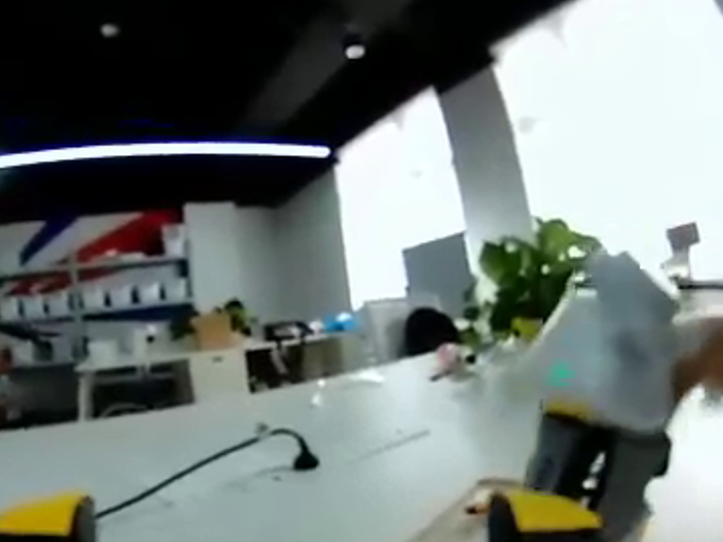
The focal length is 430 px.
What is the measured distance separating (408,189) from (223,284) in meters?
2.631

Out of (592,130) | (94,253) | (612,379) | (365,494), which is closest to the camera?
(612,379)

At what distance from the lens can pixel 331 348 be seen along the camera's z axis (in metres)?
3.326

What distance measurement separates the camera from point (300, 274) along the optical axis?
520.7cm

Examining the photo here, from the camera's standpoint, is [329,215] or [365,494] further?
[329,215]

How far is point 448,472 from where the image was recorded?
0.454 metres

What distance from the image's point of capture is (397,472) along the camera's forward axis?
0.474 meters

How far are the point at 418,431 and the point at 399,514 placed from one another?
26.5 cm

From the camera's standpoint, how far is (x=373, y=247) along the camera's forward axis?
4.087m

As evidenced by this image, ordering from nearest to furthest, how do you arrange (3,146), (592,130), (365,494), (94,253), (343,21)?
(365,494) < (592,130) < (343,21) < (3,146) < (94,253)

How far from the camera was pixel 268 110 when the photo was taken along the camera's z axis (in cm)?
355.6

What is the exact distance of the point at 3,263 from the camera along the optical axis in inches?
142.66

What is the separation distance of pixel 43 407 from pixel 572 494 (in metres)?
5.167

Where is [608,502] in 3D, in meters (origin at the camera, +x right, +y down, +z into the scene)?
(0.131, 0.110, 0.164)

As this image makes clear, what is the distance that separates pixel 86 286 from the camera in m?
4.064

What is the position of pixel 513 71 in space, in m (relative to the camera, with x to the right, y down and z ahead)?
(1.099, -1.394, 2.600)

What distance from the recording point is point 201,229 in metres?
5.020

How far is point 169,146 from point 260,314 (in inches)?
100.07

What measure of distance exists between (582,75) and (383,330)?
79.10 inches

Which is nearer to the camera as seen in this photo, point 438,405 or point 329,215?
point 438,405

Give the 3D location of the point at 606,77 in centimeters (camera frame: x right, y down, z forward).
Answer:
(151.1, -117.4, 204.5)

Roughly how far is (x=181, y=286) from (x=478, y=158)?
360.5cm
